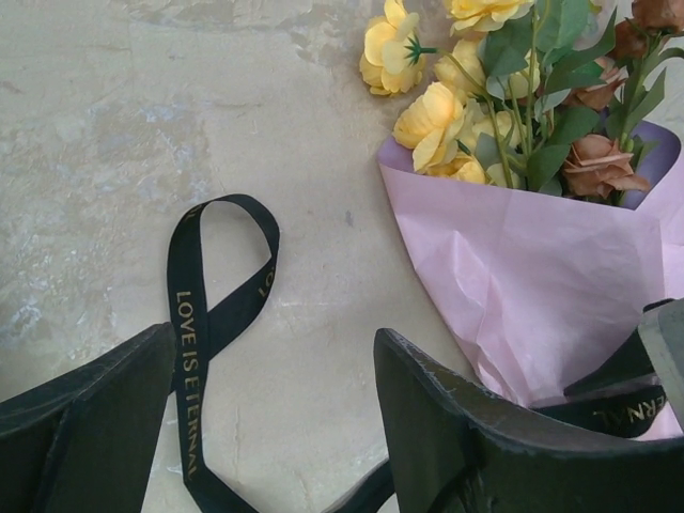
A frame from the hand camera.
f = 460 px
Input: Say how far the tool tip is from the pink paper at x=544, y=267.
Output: ~20.1 centimeters.
